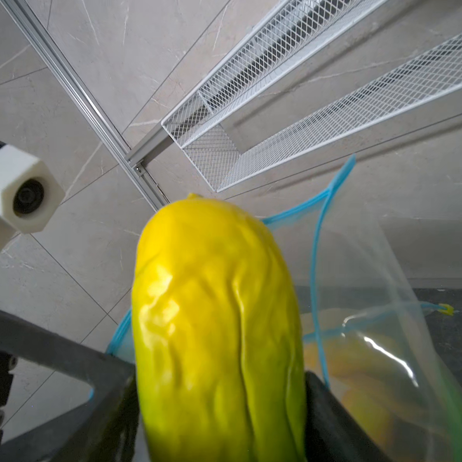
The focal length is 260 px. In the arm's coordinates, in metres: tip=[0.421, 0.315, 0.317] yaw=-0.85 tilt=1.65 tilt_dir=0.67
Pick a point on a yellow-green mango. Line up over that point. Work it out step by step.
Yellow-green mango: pixel (213, 302)
Where the gripper would land: (223, 382)
Gap right in the picture ≈ 0.018 m (measured parallel to the ground, though from here the point appears left of the landing spot)
Gap up in the picture ≈ -0.010 m (measured parallel to the ground, though from here the point appears above the landing spot)
Picture right, in the arm's axes = (cos(yaw), sin(yaw)) = (cos(-0.85), sin(-0.85)) = (0.660, -0.751)
Picture up, in the arm's axes = (-sin(yaw), cos(yaw)) = (0.751, 0.660)
Move = gap right × picture right + gap up × picture up = 0.018 × (0.660, -0.751) + (-0.010) × (0.751, 0.660) = (0.004, -0.020) m
Goal = tip + move = (0.421, 0.315) + (0.004, -0.020) = (0.425, 0.295) m
Length of the move = √(0.004² + (-0.020)²) = 0.02040 m
Lined up to begin with (within 0.02 m)? 0.02040 ≥ 0.02, so no
